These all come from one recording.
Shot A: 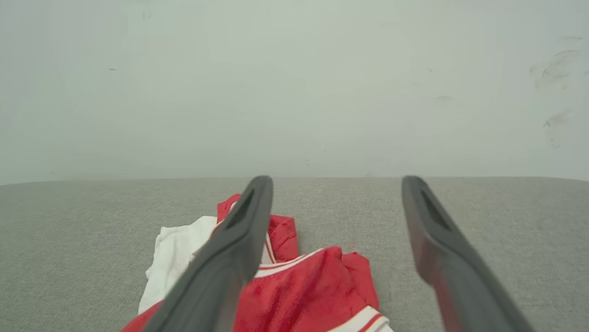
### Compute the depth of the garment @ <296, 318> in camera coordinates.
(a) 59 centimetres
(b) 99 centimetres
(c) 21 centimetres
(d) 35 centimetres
c

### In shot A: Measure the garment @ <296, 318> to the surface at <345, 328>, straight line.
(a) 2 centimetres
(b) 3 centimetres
b

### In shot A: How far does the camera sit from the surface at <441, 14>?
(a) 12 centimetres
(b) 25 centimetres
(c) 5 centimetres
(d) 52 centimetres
d

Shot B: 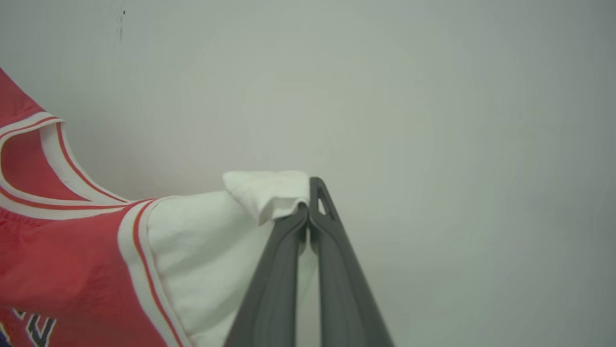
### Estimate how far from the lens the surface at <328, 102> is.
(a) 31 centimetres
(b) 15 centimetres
a

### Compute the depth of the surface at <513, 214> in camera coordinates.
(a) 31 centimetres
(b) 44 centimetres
a

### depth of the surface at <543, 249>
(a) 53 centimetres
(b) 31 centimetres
b

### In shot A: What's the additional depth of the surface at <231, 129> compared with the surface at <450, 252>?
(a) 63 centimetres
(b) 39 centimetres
a

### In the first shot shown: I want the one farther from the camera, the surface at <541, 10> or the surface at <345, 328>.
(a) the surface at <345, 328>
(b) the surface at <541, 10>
b

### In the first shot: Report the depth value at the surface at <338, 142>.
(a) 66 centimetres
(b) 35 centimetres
a

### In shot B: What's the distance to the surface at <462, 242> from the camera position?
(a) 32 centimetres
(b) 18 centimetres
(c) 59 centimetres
a

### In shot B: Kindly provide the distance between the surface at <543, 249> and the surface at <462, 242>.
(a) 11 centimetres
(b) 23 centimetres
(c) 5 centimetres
a

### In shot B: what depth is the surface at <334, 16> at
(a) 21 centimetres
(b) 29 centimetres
b

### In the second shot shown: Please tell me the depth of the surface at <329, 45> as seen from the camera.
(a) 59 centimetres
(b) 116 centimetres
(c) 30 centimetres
c

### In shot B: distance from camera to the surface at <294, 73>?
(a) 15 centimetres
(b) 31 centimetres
b

